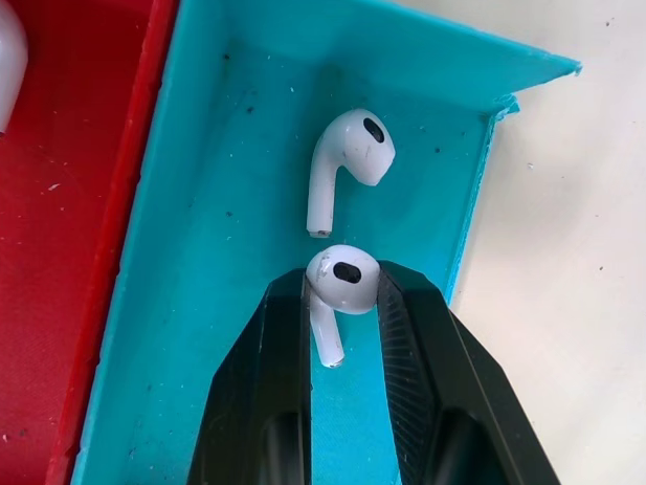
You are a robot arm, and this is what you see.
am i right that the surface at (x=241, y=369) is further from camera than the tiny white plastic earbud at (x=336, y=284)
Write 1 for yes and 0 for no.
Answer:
0
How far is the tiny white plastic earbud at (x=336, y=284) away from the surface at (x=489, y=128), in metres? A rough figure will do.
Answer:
0.08 m.
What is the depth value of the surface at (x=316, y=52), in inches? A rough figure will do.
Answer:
5 in.
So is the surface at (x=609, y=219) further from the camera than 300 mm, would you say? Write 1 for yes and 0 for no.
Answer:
0
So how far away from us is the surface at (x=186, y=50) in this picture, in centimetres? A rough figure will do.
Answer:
9 cm.
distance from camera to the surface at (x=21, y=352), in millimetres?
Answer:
137 mm.
